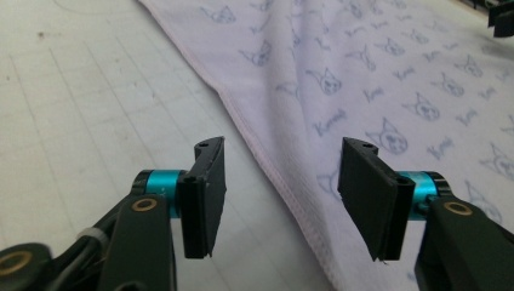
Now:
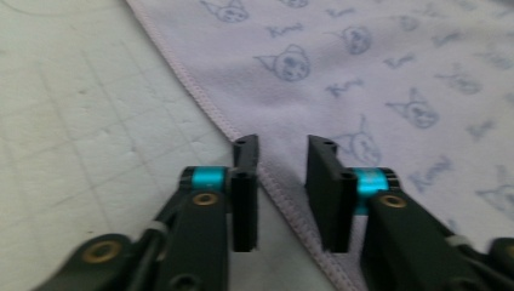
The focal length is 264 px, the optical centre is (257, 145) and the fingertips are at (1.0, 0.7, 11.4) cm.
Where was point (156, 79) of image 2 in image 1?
[169, 56]
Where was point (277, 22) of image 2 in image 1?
[255, 23]
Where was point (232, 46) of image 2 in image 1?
[223, 39]
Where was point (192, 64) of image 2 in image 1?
[195, 49]
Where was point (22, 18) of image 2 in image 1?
[72, 15]
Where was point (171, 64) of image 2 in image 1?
[179, 47]
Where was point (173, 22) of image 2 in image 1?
[181, 21]
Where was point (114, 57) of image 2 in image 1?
[138, 41]
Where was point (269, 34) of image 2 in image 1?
[251, 32]
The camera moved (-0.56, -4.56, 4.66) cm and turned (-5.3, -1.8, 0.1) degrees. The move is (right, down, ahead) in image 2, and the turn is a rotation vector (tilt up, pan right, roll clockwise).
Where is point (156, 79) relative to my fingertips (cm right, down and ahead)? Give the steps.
In image 1: (169, 56)
Lens distortion: small
With the camera's turn undone = (169, 56) rotated by (5.3, 1.8, -0.1) degrees = (175, 29)
Parallax in y = 29 - 79 = -50 px
Pixels from centre = 29 - 145 = -116 px
Depth = (focal length · move down - pixels from centre · move ahead) / parallax = (264 · (-4.56) - (-116) · 4.66) / (-50) = (-1203.84 - (-540.56)) / (-50) = -663.28 / (-50) = 13.3 cm
Right of the camera = (x - centre x) · depth / focal length = (156 - 257) · 13.3 / 264 = -5.1 cm
Down from the camera = (y - centre y) · depth / focal length = (79 - 145) · 13.3 / 264 = -3.3 cm
Offset = (right, down, depth) - fingertips = (-5.1, -3.3, 13.3) - (1.0, 0.7, 11.4) = (-6.1, -4.0, 1.9) cm
Is that point where the fingertips would close? no
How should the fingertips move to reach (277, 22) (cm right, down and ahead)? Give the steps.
In image 1: (255, 23)
Lens distortion: small
With the camera's turn undone = (255, 23) rotated by (5.3, 1.8, -0.1) degrees = (263, -8)
Parallax in y = -8 - 22 = -30 px
Pixels from centre = -8 - 145 = -153 px
Depth = (focal length · move down - pixels from centre · move ahead) / parallax = (264 · (-4.56) - (-153) · 4.66) / (-30) = (-1203.84 - (-712.98)) / (-30) = -490.86 / (-30) = 16.4 cm
Right of the camera = (x - centre x) · depth / focal length = (277 - 257) · 16.4 / 264 = 1.2 cm
Down from the camera = (y - centre y) · depth / focal length = (22 - 145) · 16.4 / 264 = -7.6 cm
Offset = (right, down, depth) - fingertips = (1.2, -7.6, 16.4) - (1.0, 0.7, 11.4) = (0.2, -8.3, 5.0) cm
Is that point where the fingertips would close? no
